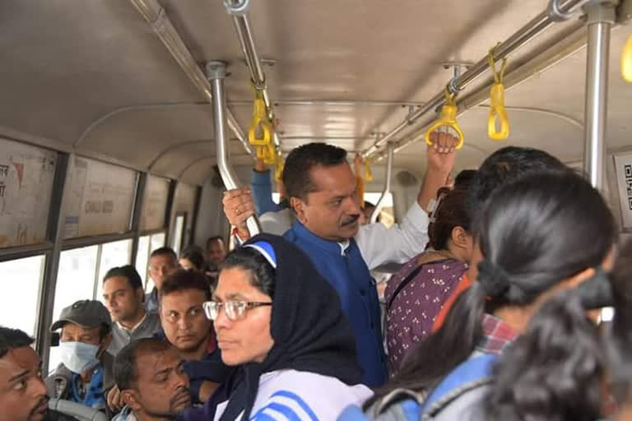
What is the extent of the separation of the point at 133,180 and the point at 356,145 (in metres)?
2.12

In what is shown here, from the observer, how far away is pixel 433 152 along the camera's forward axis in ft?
8.57

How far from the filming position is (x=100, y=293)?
5.42 metres

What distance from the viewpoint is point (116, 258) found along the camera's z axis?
19.2 ft

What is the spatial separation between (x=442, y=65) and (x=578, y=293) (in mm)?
2272

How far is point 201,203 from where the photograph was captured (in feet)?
29.5

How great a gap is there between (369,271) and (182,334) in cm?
87

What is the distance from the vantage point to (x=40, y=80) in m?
2.99

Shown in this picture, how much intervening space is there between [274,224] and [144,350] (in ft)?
2.87

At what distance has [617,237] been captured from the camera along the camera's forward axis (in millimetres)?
1004

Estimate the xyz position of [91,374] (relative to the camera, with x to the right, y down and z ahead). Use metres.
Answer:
(-1.06, 0.78, 3.09)

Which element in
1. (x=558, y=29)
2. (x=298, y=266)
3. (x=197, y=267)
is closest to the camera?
(x=298, y=266)

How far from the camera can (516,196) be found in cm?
94

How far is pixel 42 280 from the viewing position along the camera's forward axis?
157 inches

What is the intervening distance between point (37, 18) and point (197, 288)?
1313 mm

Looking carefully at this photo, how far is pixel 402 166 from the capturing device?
8.45 meters

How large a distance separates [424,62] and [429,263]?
127 cm

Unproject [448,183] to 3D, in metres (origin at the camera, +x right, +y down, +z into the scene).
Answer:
(0.63, -0.13, 3.14)

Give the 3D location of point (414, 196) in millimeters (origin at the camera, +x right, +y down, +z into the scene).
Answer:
(1328, -183, 8844)

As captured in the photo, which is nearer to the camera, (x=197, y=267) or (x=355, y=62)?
(x=355, y=62)

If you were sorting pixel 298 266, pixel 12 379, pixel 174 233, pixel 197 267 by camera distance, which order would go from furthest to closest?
pixel 174 233, pixel 197 267, pixel 12 379, pixel 298 266
